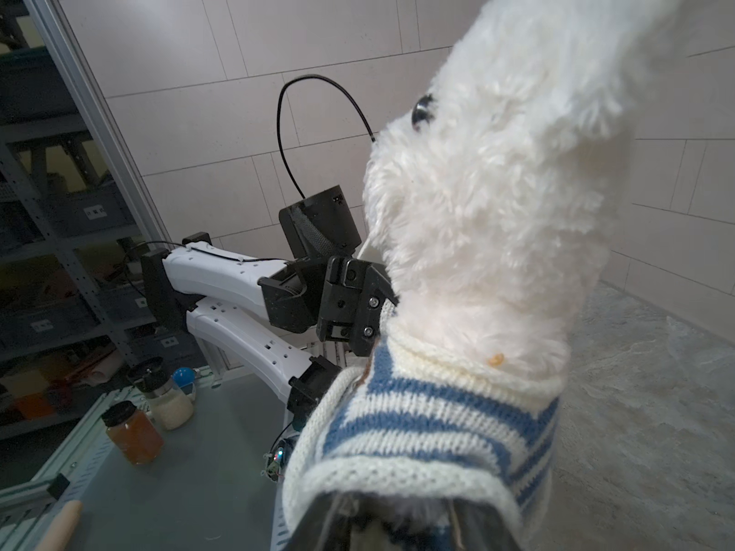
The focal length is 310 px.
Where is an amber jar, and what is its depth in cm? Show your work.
Position in the image: (132, 433)
Edges: (111, 407), (154, 458)
Size in pixels = √((154 - 111)² + (458 - 407)²) = 67 px
True size ≈ 11.2 cm
Depth = focal length · true size / size in pixels = 310 · 11.2 / 67 = 51.8 cm
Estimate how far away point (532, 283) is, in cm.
9.5
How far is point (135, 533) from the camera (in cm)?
45.3
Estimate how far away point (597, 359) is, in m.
0.60
